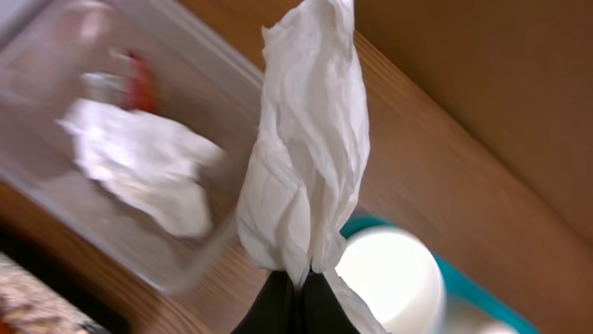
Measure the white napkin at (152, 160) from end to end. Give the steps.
Physical span ≈ 17.4 cm
Edges: (71, 105), (206, 198)
Apparent span = √((206 − 71)² + (198 − 105)²) = 164 px
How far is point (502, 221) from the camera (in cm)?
37.4
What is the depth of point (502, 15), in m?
0.26
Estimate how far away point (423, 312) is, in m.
0.33
